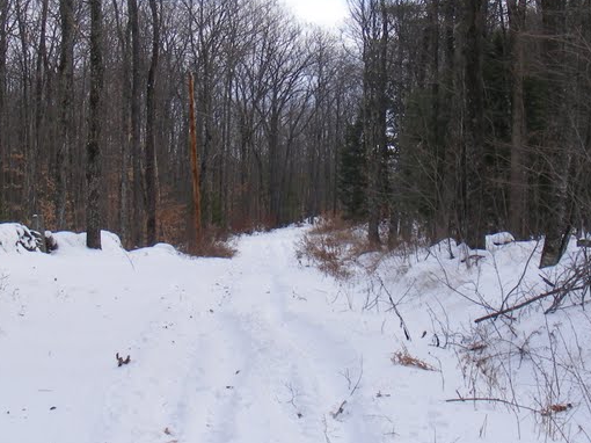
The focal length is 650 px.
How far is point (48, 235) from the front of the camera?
14891 mm

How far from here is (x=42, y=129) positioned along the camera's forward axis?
1114 inches

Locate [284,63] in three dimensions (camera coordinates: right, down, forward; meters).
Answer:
(-0.76, -10.81, 43.62)

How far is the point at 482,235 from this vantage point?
10572 millimetres

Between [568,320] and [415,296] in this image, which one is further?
[415,296]

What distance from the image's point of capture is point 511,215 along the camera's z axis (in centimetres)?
1584

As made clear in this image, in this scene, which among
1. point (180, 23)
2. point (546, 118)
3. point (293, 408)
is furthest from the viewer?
point (180, 23)

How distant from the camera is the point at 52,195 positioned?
1189 inches

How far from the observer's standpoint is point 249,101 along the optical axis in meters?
43.4

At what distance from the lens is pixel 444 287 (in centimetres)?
911

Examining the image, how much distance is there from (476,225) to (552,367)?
198 inches

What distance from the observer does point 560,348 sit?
19.0ft

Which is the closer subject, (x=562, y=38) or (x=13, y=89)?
(x=562, y=38)

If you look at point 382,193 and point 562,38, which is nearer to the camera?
point 562,38

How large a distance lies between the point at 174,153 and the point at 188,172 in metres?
2.15

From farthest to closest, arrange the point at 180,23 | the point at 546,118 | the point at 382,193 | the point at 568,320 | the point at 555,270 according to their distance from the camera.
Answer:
the point at 180,23, the point at 382,193, the point at 546,118, the point at 555,270, the point at 568,320

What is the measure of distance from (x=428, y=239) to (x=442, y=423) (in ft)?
33.5

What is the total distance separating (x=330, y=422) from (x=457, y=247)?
647 cm

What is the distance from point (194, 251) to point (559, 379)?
18.1m

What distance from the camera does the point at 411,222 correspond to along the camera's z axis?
20736 mm

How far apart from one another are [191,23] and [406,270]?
24.7 meters

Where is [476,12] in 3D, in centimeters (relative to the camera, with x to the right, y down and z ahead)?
(288, -334, 1026)

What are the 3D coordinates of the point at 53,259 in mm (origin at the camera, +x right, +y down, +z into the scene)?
(-4864, 740, 12997)
